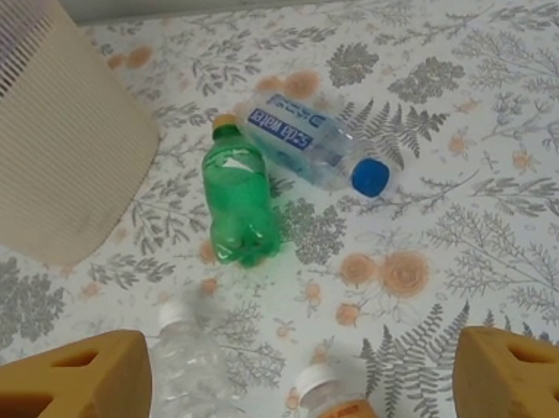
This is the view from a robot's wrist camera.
[request] How far is the white cap at [318, 374] from the end of the gripper fingers?
[a] 26.2 in
[b] 7.1 in
[c] 13.6 in
[reply] [c]
[request] Robot, how far forward along the gripper's axis is the blue-capped bottle at [302, 138] from your fingertips?
[a] 15.8 in
[b] 24.8 in
[c] 10.1 in
[reply] [a]
[request] Sideways adjustment for the blue cap at [370, 174]?
[a] right: 2.4 in
[b] left: 2.4 in
[reply] [a]
